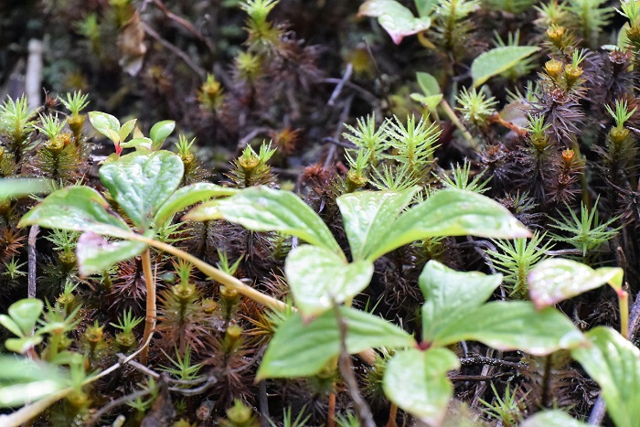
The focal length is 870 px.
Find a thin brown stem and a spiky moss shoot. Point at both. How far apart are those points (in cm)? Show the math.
Thin brown stem: at (232, 282), depth ≈ 30.8 cm
Spiky moss shoot: at (252, 168), depth ≈ 36.1 cm
Gap across the image ≈ 4.3 cm
Depth gap = 36.1 - 30.8 = 5.3 cm
Total distance = √(gap across the image² + depth gap²) = √(4.3² + 5.3²) = 6.8 cm
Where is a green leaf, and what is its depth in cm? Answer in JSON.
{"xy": [452, 219], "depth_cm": 28.3}
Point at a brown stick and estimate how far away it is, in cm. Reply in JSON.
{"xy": [148, 304], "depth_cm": 31.5}
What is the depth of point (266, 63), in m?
0.470
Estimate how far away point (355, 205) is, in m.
0.313
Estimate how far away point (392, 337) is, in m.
0.272
